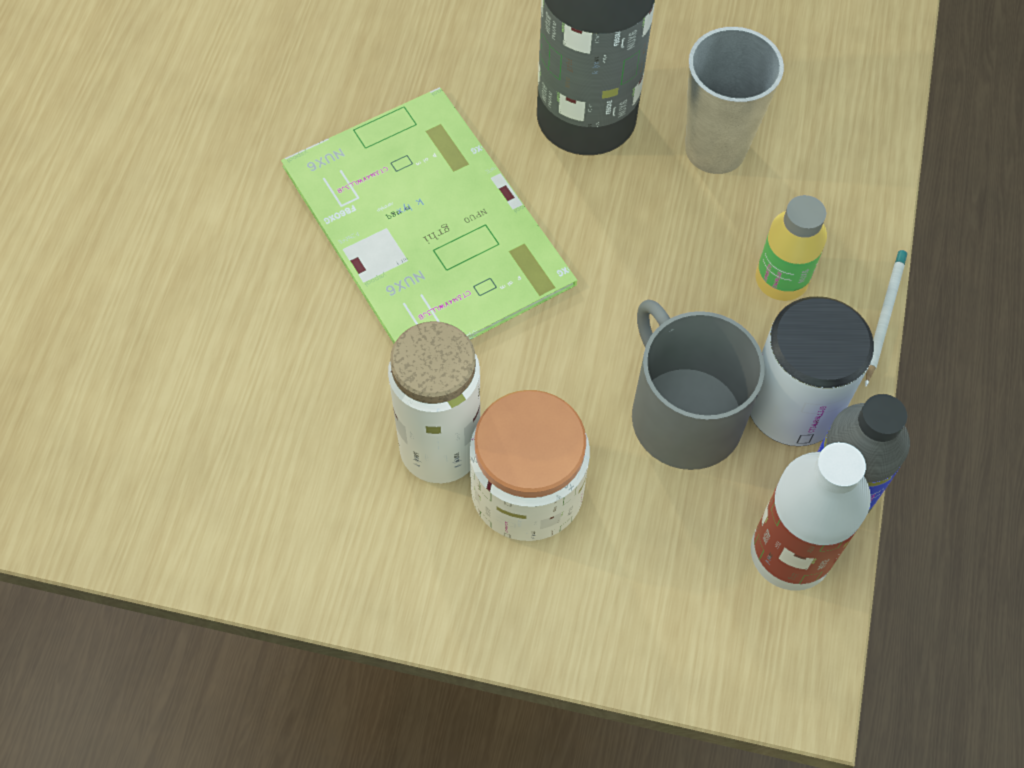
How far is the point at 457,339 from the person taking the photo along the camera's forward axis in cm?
92.5

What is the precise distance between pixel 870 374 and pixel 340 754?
3.336 feet

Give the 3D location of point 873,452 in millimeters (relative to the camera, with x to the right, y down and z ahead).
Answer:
(247, 47, 939)

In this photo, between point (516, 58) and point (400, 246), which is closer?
point (400, 246)

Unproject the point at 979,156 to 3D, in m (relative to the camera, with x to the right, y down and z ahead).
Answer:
(0.768, -0.374, 2.253)

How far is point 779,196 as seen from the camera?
1163 millimetres

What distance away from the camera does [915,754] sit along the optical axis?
5.966 feet

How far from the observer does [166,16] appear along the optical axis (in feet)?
4.076

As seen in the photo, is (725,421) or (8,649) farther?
(8,649)

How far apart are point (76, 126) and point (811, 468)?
699mm

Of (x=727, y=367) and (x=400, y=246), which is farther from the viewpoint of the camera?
(x=400, y=246)

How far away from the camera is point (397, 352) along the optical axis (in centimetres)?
92.0

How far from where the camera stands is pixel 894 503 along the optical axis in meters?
1.978

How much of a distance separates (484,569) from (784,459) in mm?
246

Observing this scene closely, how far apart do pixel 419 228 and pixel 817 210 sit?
0.322 m

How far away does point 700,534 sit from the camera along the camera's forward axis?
1.026 m

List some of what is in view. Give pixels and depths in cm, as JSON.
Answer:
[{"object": "pen", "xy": [886, 311], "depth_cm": 110.5}, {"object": "can", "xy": [811, 369], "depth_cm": 96.6}]

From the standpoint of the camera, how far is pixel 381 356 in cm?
109.0
